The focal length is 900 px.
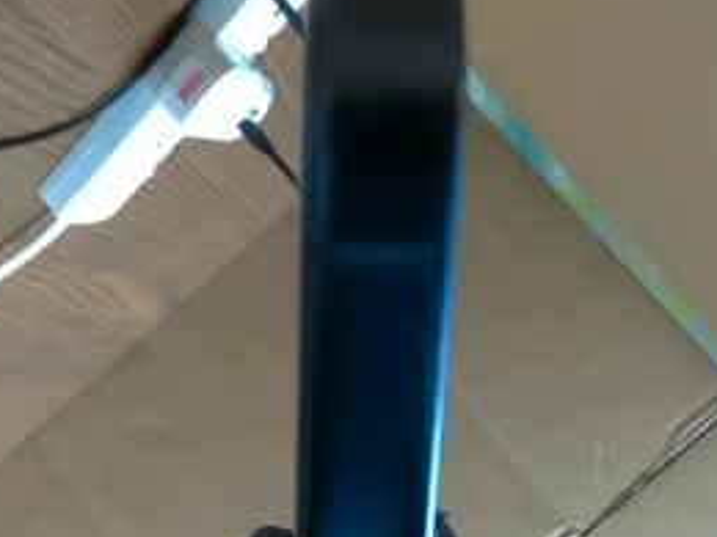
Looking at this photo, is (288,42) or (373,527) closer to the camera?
(373,527)

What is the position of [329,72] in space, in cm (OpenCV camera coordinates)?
(-0.2, -1.2, 5.5)

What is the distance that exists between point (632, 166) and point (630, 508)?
35.8 centimetres

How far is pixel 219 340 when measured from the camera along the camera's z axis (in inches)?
37.86

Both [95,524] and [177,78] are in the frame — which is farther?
[95,524]

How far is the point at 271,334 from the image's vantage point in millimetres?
957

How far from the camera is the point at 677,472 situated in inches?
35.45

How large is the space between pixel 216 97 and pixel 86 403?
0.584m

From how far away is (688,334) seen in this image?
3.008ft

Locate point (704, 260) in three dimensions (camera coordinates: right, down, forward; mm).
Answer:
(289, -7, 766)

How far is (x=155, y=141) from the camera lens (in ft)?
1.750

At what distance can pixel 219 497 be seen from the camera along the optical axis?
3.089 feet

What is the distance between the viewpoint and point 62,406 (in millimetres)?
960

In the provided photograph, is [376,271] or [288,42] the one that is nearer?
[376,271]

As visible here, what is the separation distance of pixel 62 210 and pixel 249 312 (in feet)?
1.448

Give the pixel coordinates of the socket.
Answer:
(153,108)

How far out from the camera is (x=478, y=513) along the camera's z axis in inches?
35.92
